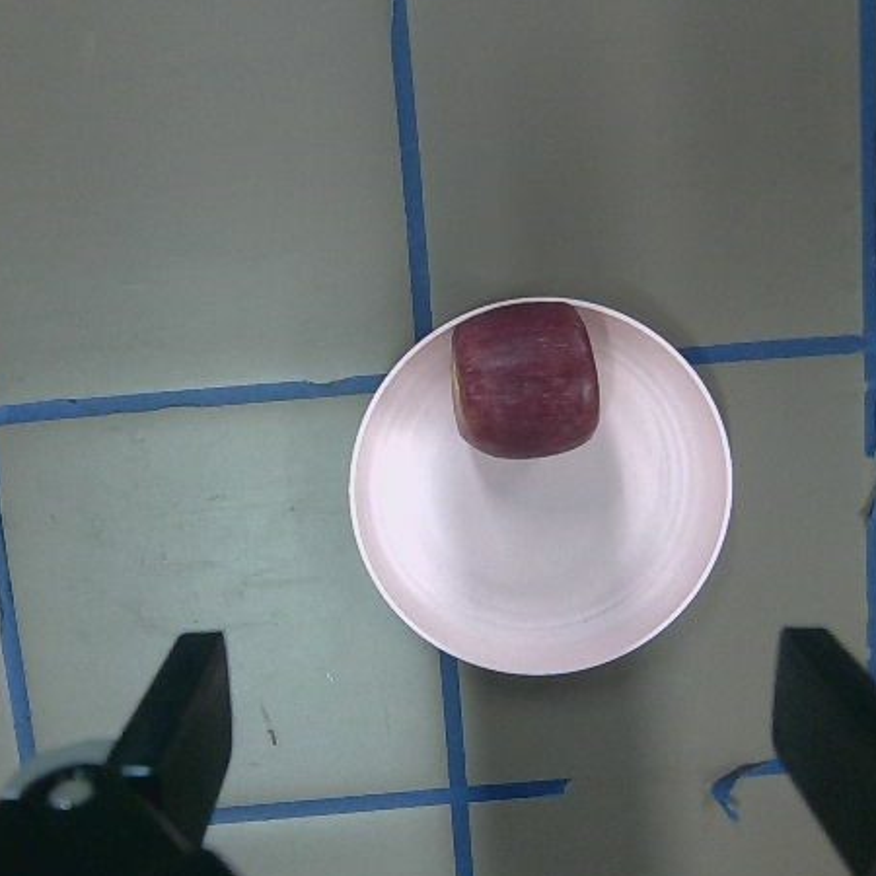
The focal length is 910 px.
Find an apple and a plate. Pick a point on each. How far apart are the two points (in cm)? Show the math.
Apple: at (524, 363), depth ≈ 40.8 cm
Plate: at (538, 567), depth ≈ 49.9 cm
Difference across the image ≈ 10.6 cm
Depth difference = 49.9 - 40.8 = 9.1 cm
Distance = sqrt(difference across the image^2 + depth difference^2) = sqrt(10.6^2 + 9.1^2) = 14.0 cm
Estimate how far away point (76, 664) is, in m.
0.505
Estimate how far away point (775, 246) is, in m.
0.482
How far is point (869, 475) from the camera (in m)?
0.499
